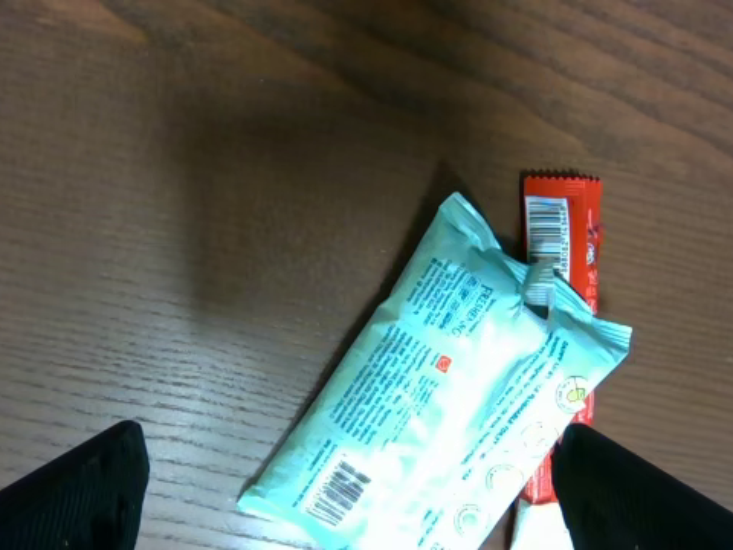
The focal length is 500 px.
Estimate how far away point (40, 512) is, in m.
0.07
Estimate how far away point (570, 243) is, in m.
0.18
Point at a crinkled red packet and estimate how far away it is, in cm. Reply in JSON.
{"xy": [562, 197], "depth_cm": 18.3}
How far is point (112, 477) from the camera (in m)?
0.09
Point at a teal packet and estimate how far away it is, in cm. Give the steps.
Location: (420, 442)
Opposite edges: (348, 351), (529, 476)
Span in the image = sqrt((529 - 348)**2 + (476 - 351)**2) = 220 px
Actual span ~ 7.6 cm
Depth = focal length * actual span / span in the image = 500 * 7.6 / 220 = 17.3 cm
